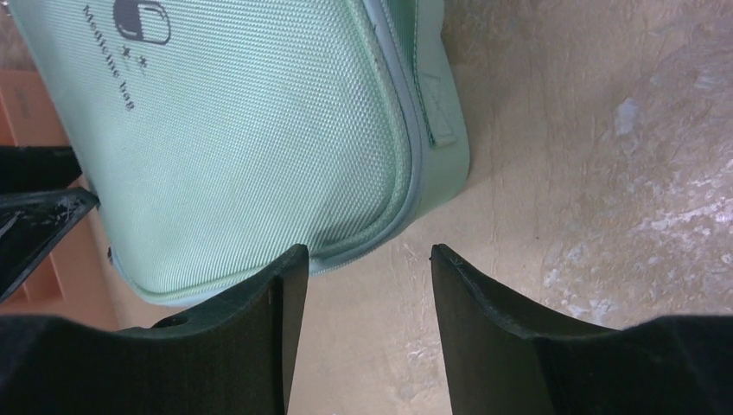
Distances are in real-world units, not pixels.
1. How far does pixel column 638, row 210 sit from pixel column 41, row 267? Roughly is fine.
Approx. 22 inches.
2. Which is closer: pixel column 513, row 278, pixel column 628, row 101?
Pixel column 628, row 101.
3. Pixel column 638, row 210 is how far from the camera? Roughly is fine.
Approx. 7 inches.
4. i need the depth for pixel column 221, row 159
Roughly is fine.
Approx. 7 inches.
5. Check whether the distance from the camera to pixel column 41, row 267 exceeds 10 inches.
Yes.
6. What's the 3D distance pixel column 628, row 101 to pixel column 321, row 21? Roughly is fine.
Approx. 6 inches.
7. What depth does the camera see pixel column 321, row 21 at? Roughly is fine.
Approx. 5 inches.
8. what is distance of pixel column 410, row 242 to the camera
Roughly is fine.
Approx. 9 inches.
